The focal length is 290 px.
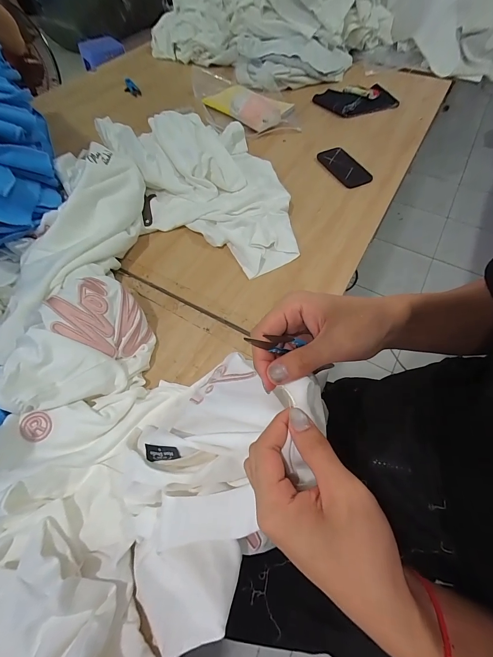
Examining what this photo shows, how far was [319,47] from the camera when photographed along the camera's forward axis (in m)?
0.987

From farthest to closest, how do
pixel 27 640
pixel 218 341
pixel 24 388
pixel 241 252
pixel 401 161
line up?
pixel 401 161
pixel 241 252
pixel 218 341
pixel 24 388
pixel 27 640

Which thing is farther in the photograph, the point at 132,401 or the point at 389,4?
the point at 389,4

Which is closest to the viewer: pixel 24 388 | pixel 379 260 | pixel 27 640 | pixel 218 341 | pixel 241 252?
pixel 27 640

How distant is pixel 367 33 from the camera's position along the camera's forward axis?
102.9cm

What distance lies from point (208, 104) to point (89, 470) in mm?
1085

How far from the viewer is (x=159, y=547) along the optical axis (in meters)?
0.302

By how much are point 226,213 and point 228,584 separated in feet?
2.035

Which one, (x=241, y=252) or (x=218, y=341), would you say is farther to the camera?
(x=241, y=252)

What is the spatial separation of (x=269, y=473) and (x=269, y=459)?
0.034 ft

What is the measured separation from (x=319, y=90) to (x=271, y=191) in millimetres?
683

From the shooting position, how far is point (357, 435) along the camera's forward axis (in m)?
0.369

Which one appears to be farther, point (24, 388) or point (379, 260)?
point (379, 260)

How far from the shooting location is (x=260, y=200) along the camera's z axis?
648mm

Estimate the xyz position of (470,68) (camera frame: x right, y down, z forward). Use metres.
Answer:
(0.818, -0.950, 1.050)

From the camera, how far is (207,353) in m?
0.490

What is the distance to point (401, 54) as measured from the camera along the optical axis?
1061 millimetres

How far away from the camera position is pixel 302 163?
787mm

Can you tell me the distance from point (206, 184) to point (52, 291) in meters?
0.395

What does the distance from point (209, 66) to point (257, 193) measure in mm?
853

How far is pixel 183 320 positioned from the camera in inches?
20.71

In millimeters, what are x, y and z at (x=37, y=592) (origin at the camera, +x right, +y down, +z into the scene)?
(-208, 262, 286)

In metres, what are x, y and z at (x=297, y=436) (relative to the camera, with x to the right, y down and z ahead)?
(0.039, 0.084, 0.224)
